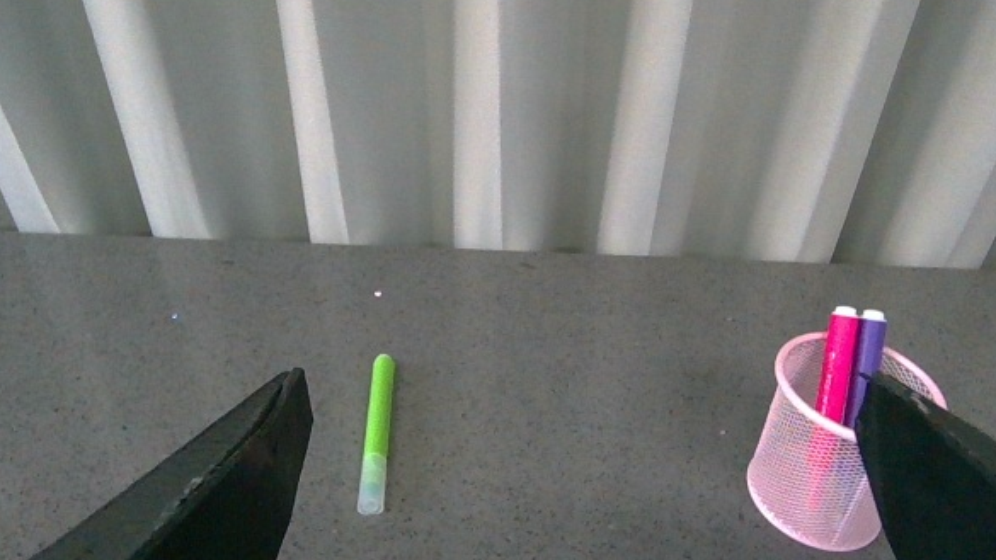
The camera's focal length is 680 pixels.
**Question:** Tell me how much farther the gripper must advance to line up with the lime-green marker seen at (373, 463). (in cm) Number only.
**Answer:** 23.0

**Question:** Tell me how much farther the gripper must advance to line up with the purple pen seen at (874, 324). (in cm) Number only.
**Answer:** 21.0

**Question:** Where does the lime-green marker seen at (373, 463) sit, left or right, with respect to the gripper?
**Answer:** left

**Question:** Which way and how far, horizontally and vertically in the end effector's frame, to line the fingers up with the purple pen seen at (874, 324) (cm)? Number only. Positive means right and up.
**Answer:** (+17.9, -13.8)

